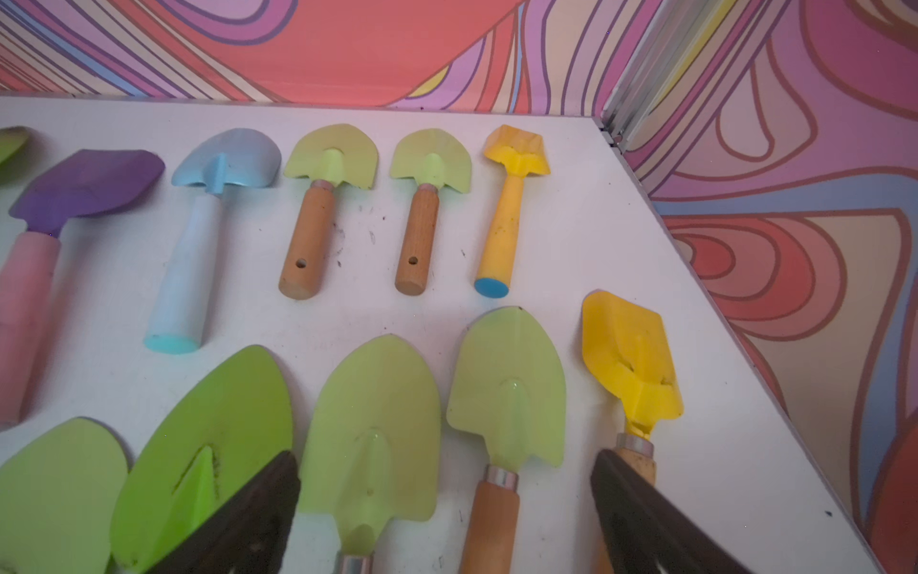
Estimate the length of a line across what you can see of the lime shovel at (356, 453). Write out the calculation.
Real span ≈ 7.2 cm
Opposite edges: (304, 450), (438, 458)
Span in the image = √((438 - 304)² + (458 - 450)²) = 134 px
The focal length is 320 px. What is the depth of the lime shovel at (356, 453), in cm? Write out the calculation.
Depth = focal length · real span / span in the image = 320 · 7.2 / 134 = 17.2 cm
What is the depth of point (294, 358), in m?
0.20
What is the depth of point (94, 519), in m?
0.15
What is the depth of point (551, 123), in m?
0.37
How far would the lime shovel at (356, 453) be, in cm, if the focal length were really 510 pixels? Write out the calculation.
Depth = focal length · real span / span in the image = 510 · 7.2 / 134 = 27.4 cm
